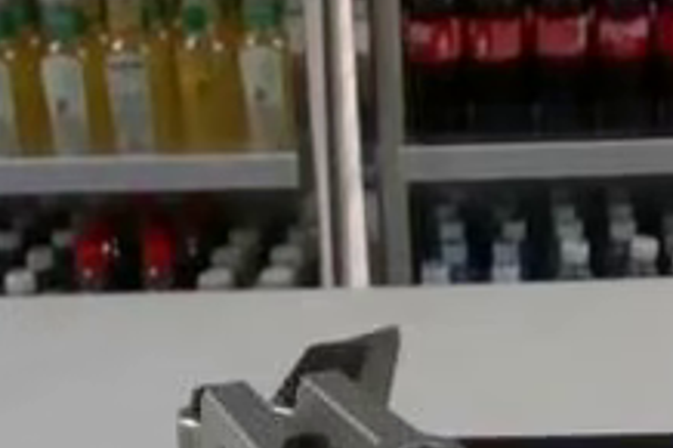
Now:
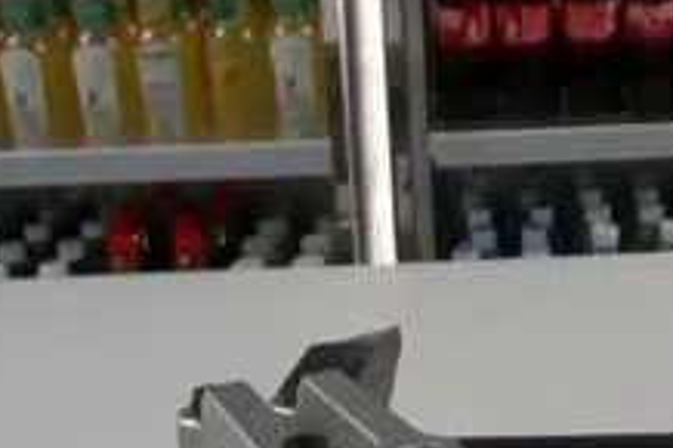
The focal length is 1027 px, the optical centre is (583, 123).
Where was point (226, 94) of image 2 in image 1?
[196, 105]
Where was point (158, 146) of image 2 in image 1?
[128, 156]
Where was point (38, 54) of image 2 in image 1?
[7, 62]
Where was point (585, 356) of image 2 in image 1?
[518, 389]
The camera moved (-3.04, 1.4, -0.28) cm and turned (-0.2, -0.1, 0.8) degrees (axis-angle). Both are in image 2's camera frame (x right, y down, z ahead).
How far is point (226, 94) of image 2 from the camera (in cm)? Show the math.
Same point in image 1: (196, 105)
Lens distortion: small
With the camera's turn undone = (196, 105) rotated by (0.2, 0.1, -0.8) degrees = (198, 107)
Parallax in x = 198 - 226 = -28 px
Pixels from centre = 198 - 583 = -385 px
Depth = (focal length * move right - pixels from centre * move ahead) / parallax = (1027 * (-3.04) - (-385) * (-0.28)) / (-28) = (-3122.08 - 107.8) / (-28) = -3229.88 / (-28) = 115.4 cm
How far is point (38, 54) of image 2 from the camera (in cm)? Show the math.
Same point in image 1: (7, 62)
Lens distortion: small
With the camera's turn undone = (7, 62) rotated by (0.2, 0.1, -0.8) degrees = (8, 66)
Parallax in x = 8 - 38 = -30 px
Pixels from centre = 8 - 583 = -575 px
Depth = (focal length * move right - pixels from centre * move ahead) / parallax = (1027 * (-3.04) - (-575) * (-0.28)) / (-30) = (-3122.08 - 161) / (-30) = -3283.08 / (-30) = 109.4 cm
